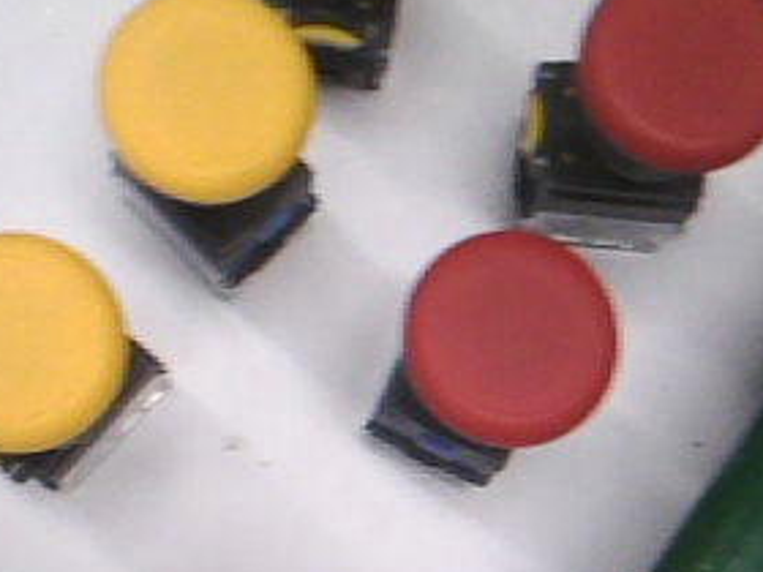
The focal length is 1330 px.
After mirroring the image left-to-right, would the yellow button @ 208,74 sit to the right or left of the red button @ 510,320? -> right
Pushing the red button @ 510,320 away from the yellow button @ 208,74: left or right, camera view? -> right
